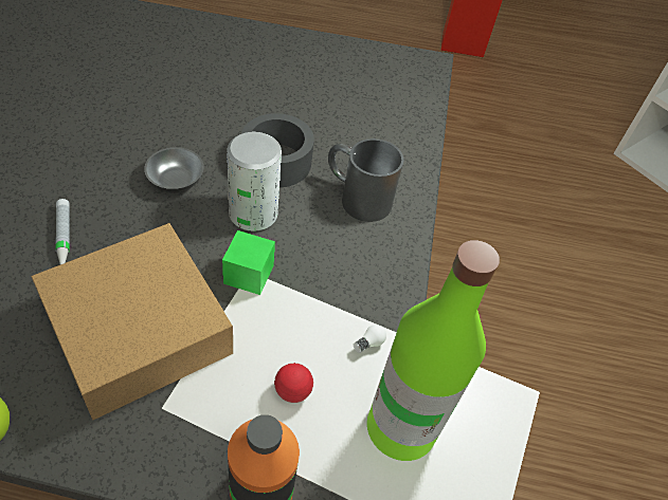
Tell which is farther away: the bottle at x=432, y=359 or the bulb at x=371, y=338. The bulb
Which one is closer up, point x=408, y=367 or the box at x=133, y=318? Point x=408, y=367
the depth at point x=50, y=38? Approximately 1091 mm
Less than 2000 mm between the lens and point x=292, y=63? Yes
